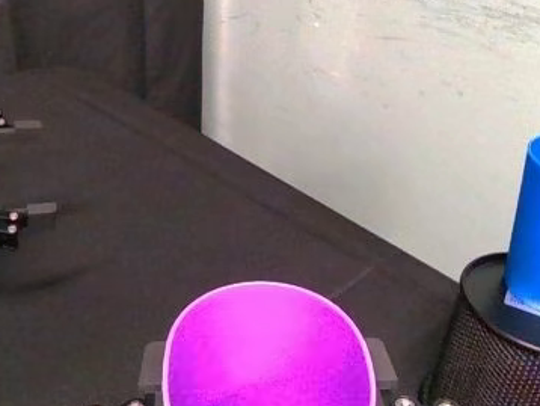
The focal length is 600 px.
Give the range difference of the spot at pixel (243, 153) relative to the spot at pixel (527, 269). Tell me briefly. 31.6 in behind.
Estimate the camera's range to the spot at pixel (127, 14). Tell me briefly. 34.4 in or so.
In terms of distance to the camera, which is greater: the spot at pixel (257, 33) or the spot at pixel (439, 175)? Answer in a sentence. The spot at pixel (257, 33) is the farther one.
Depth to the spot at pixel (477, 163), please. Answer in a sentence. I'd say 30.0 in.
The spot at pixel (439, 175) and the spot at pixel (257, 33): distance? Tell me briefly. roughly 15.6 in
